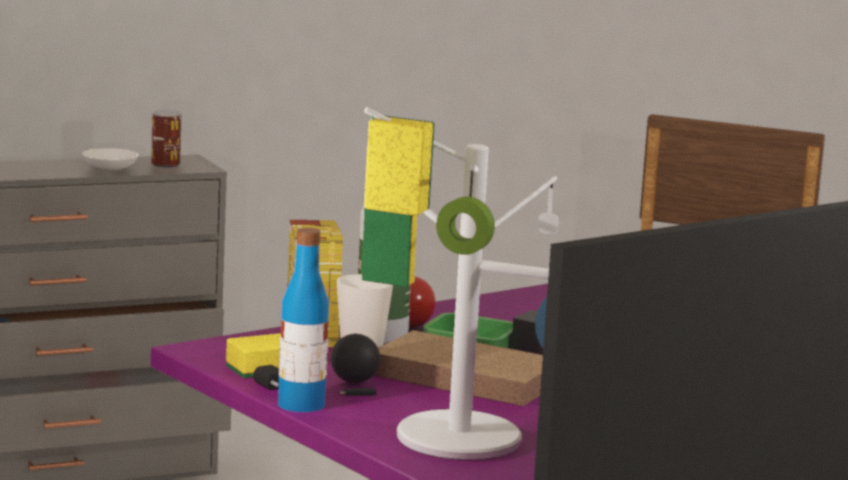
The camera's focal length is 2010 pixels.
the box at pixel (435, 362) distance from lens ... 2.69 metres.
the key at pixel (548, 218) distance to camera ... 2.55 metres.
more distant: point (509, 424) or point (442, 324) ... Point (442, 324).
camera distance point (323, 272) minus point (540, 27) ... -2.66 metres.
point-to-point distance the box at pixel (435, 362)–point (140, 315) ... 1.87 metres.
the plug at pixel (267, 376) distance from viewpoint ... 2.63 metres.
